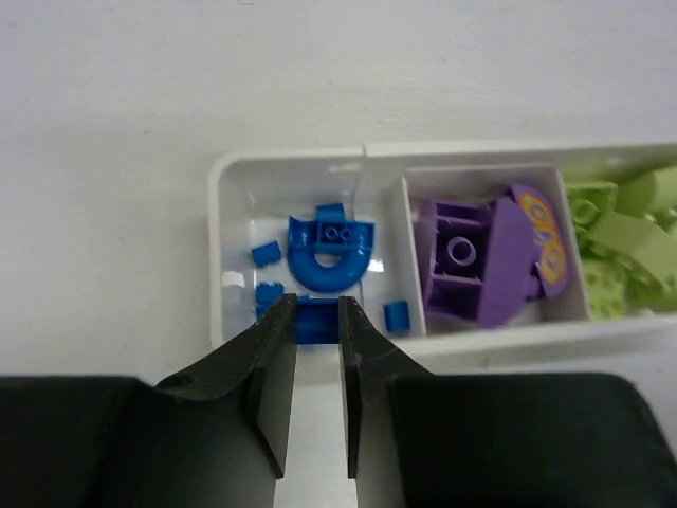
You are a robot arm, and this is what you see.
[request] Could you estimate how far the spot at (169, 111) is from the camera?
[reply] approximately 26 centimetres
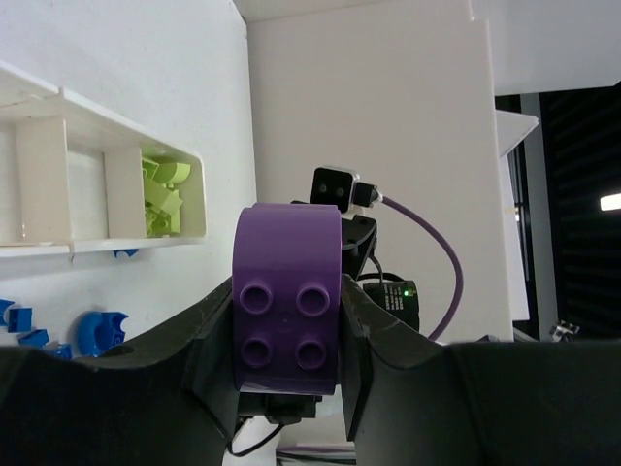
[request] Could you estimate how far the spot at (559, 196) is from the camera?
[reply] approximately 329 centimetres
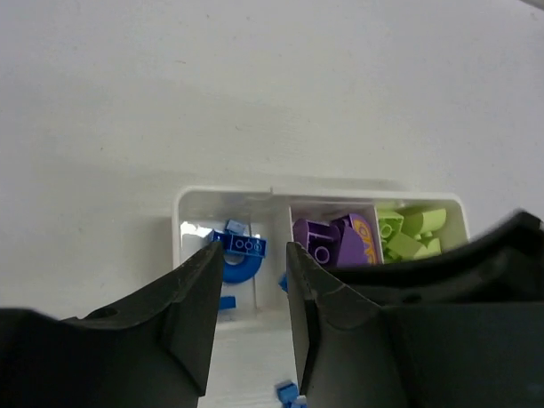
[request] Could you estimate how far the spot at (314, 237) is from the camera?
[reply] approximately 28 centimetres
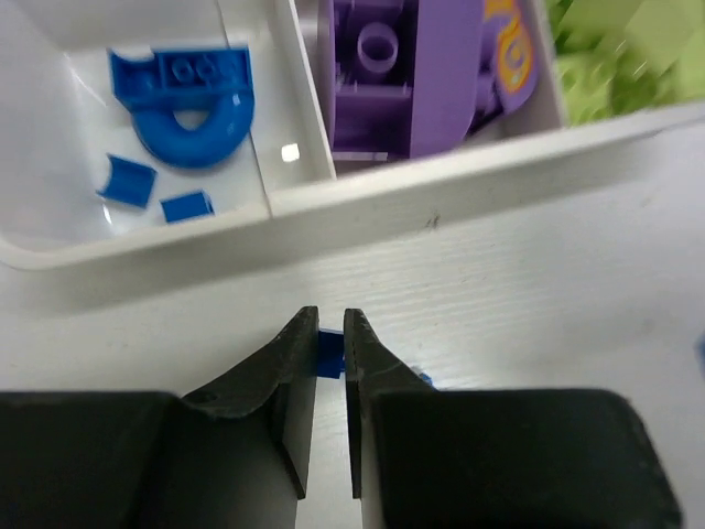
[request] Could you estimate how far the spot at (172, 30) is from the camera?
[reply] approximately 17 centimetres
